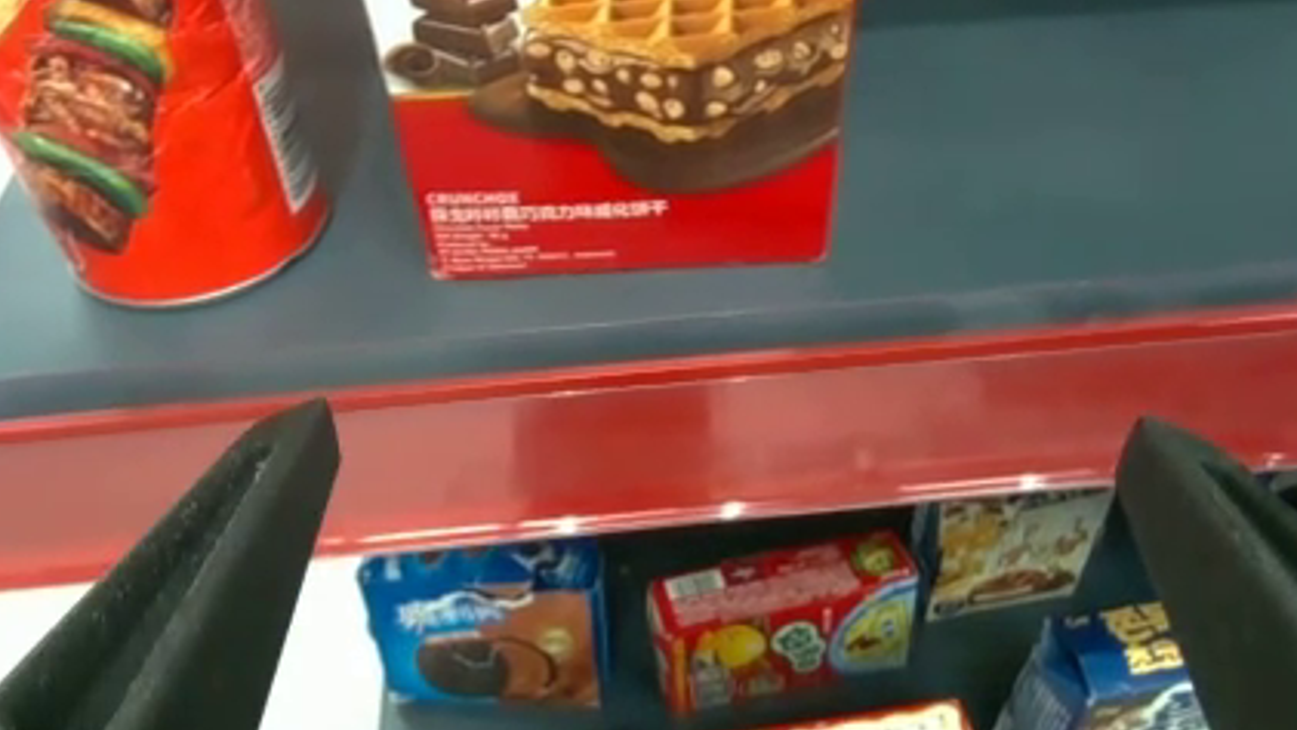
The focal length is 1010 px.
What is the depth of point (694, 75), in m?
0.204
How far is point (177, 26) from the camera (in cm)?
20.1
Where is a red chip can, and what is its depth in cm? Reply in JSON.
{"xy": [103, 32], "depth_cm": 19.7}
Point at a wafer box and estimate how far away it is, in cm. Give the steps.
Pixel: (617, 69)
Endpoints: (395, 106), (839, 106)
Apparent span = 839 − 395 = 444 px
Actual span ≈ 9.2 cm
Depth = focal length × actual span / apparent span = 1010 × 9.2 / 444 = 20.9 cm
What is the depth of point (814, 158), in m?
0.220
